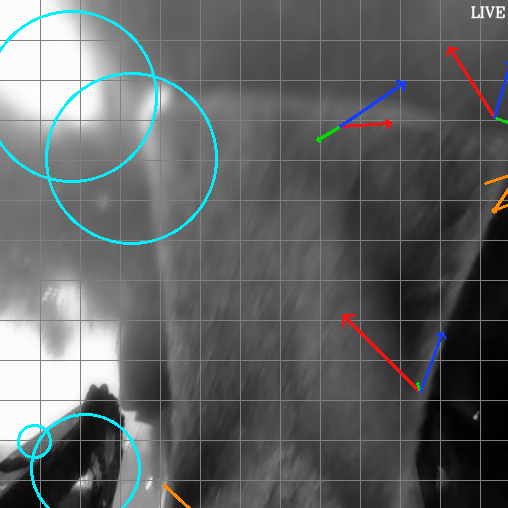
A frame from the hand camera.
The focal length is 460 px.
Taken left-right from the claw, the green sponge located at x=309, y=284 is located 0.008 m right.
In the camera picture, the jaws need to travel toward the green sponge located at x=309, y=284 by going up.
